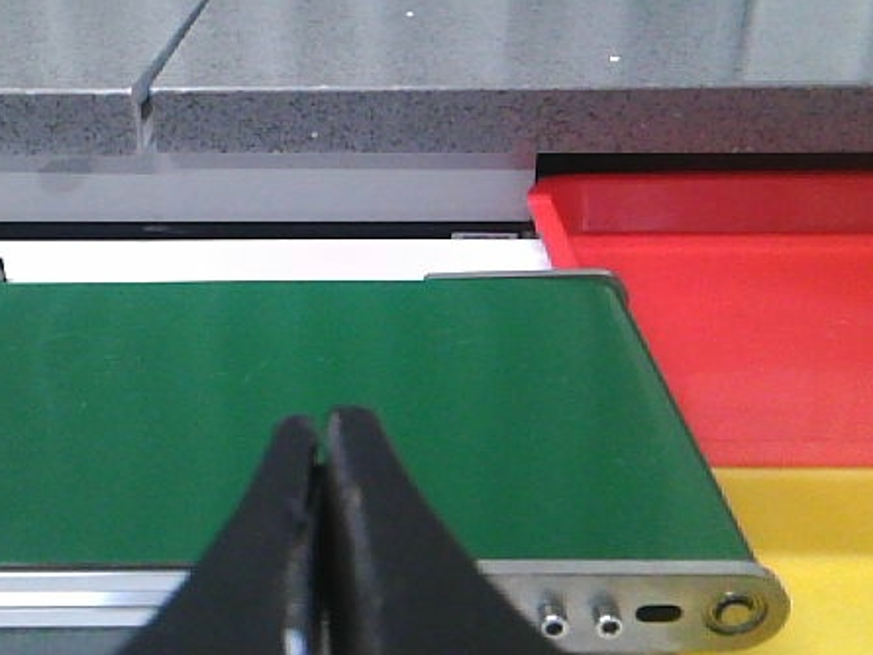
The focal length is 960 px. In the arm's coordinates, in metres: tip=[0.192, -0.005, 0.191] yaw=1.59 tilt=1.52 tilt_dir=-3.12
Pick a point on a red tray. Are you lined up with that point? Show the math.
Red tray: at (791, 295)
Spot straight below the gripper: below the picture
Offset right in the picture: about 0.232 m
Offset up in the picture: about 0.346 m
Picture right, in the arm's axes = (cos(yaw), sin(yaw)) = (cos(1.59), sin(1.59)) = (-0.019, 1.000)
Picture up, in the arm's axes = (-sin(yaw), cos(yaw)) = (-1.000, -0.019)
Move = offset right * picture right + offset up * picture up = 0.232 * (-0.019, 1.000) + 0.346 * (-1.000, -0.019) = (-0.350, 0.225) m
New position = tip + move = (0.192, -0.005) + (-0.350, 0.225) = (-0.158, 0.220) m
Distance to move = sqrt((-0.350)^2 + 0.225^2) = 0.416 m
Lined up (within 0.02 m)? 0.416 >= 0.02, so no
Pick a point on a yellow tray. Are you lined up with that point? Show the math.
Yellow tray: at (854, 540)
Spot straight below the gripper: below the picture
Offset right in the picture: about 0.176 m
Offset up in the picture: about 0.171 m
Picture right, in the arm's axes = (cos(yaw), sin(yaw)) = (cos(1.59), sin(1.59)) = (-0.019, 1.000)
Picture up, in the arm's axes = (-sin(yaw), cos(yaw)) = (-1.000, -0.019)
Move = offset right * picture right + offset up * picture up = 0.176 * (-0.019, 1.000) + 0.171 * (-1.000, -0.019) = (-0.174, 0.173) m
New position = tip + move = (0.192, -0.005) + (-0.174, 0.173) = (0.018, 0.168) m
Distance to move = sqrt((-0.174)^2 + 0.173^2) = 0.245 m
Lined up (within 0.02 m)? 0.245 >= 0.02, so no
